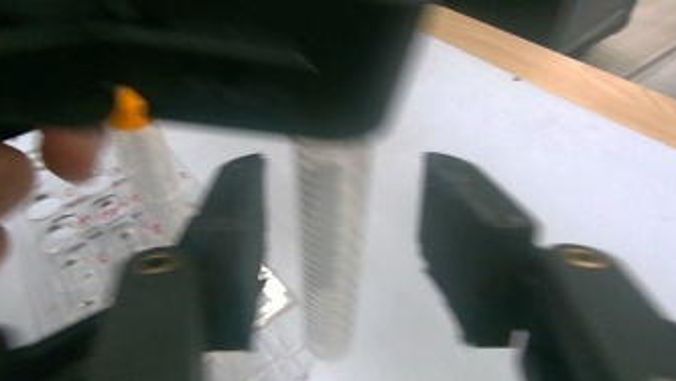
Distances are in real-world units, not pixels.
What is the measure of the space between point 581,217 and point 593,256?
22.0 centimetres

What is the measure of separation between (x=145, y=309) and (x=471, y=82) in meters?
0.373

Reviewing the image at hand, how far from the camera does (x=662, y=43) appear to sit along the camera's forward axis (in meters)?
1.858

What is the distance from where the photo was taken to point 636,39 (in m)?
1.885

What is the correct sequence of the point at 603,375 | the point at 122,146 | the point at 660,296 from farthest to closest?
the point at 660,296 → the point at 122,146 → the point at 603,375

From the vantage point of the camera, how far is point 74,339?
65mm

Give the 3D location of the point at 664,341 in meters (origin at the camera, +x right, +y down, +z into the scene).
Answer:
(0.047, 0.022, 0.066)

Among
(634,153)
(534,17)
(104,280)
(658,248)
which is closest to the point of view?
(104,280)

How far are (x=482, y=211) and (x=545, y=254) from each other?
0.045 ft

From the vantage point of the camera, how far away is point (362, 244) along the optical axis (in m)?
0.266

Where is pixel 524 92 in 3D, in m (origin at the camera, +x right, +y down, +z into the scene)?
(0.155, -0.082, 0.378)

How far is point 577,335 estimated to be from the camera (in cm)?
6.9

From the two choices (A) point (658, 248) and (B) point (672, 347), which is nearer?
(B) point (672, 347)

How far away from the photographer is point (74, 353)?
6.4 centimetres

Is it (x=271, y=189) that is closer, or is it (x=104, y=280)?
(x=104, y=280)

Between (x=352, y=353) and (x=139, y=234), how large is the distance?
116 mm

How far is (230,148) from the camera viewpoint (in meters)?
0.329

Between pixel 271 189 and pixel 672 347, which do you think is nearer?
pixel 672 347

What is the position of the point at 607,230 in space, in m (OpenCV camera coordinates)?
(0.161, 0.024, 0.273)

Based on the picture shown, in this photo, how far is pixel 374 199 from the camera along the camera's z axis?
292mm

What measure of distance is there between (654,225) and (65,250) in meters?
0.319

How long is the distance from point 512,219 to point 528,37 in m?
1.505

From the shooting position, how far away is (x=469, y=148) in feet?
1.072
